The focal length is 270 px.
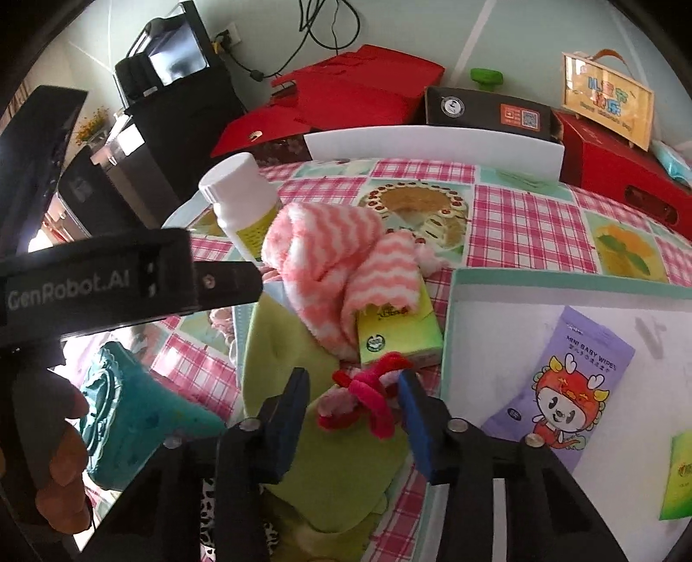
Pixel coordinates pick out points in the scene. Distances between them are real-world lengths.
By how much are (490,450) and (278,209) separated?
21.8 centimetres

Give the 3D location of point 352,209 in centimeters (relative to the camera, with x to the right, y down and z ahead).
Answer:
(0.1, -6.5, 17.3)

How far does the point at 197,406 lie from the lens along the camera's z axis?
5.62 inches

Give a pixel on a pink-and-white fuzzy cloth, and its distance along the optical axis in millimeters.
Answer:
(333,255), 155 millimeters

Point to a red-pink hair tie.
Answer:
[368,398]

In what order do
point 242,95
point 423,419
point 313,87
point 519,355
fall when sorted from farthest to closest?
point 242,95
point 313,87
point 519,355
point 423,419

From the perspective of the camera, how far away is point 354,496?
111 mm

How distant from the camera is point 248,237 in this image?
0.669ft

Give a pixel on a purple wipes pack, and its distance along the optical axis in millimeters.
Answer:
(567, 385), 99 millimeters

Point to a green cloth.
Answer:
[316,389]

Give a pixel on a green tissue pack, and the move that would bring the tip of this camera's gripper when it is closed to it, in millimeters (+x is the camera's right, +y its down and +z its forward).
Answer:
(398, 333), offset (25, -21, 12)

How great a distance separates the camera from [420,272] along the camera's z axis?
0.532ft

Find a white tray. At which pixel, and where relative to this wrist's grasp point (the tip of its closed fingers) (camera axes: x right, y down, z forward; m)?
[562,294], offset (0.141, -0.043, 0.007)

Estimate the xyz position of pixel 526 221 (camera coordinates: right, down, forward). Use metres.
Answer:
(0.161, -0.076, 0.196)

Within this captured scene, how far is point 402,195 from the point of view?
0.25 m

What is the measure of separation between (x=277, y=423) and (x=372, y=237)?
140mm

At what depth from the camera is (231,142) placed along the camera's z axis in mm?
480

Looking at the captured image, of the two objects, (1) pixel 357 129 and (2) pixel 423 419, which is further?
(1) pixel 357 129

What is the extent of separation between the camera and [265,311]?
0.15 meters

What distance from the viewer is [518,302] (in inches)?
5.95

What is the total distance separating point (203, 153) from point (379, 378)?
69.9 centimetres

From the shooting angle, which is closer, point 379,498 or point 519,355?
point 379,498

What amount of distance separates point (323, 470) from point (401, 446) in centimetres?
4.2
